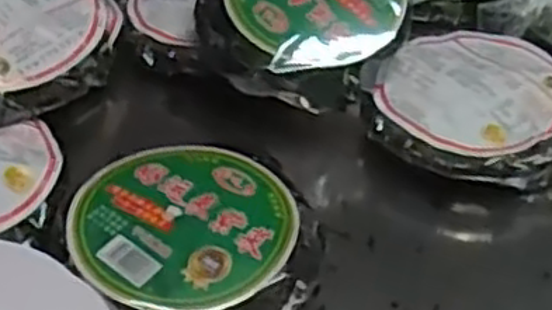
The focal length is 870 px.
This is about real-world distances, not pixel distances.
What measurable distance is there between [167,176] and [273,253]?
93 millimetres

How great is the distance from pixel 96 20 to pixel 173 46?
0.098 m

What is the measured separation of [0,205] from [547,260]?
1.181 feet

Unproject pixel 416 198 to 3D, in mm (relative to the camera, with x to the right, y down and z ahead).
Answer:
(106, 33, 656)

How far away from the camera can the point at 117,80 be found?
2.317ft

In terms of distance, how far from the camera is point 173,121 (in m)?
0.701

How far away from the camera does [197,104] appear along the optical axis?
700 mm

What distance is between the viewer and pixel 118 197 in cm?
54.1

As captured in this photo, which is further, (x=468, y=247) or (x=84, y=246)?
(x=468, y=247)

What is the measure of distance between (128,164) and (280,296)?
0.442ft

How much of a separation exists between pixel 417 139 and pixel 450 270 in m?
0.097

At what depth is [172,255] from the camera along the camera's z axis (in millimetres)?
512

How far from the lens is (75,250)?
511 mm

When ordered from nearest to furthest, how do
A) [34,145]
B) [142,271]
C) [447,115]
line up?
[142,271] < [34,145] < [447,115]

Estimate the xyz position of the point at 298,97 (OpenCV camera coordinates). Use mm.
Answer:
(17, -43, 646)

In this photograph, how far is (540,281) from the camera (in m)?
0.578

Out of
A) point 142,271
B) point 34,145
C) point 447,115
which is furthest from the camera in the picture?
point 447,115

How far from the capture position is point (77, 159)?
27.82 inches

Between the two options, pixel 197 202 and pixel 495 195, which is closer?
pixel 197 202

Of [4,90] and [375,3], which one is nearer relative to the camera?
[4,90]

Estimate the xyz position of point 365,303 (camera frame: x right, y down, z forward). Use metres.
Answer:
(0.058, 0.096, 0.562)

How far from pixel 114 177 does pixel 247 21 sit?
16.7 centimetres

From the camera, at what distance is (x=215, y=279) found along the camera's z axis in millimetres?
503
